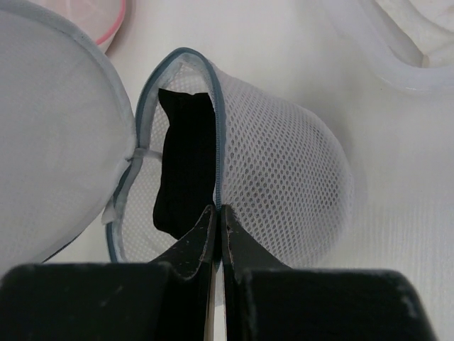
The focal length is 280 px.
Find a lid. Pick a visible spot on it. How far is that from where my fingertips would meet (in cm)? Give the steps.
Where the fingertips would meet: pixel (220, 210), depth ~ 14.9 cm
Lid: pixel (68, 131), depth ~ 20.4 cm
Ahead = object depth - fingertip depth = 20.4 - 14.9 = 5.5 cm
Right of the fingertips ~ -11.4 cm
Down from the fingertips ~ -5.1 cm
Straight-line distance = sqrt(ahead**2 + right**2 + down**2) = sqrt(5.5**2 + (-11.4)**2 + (-5.1)**2) = 13.6 cm
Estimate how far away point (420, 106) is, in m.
0.227
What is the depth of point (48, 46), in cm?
17.3
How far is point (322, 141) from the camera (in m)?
0.211
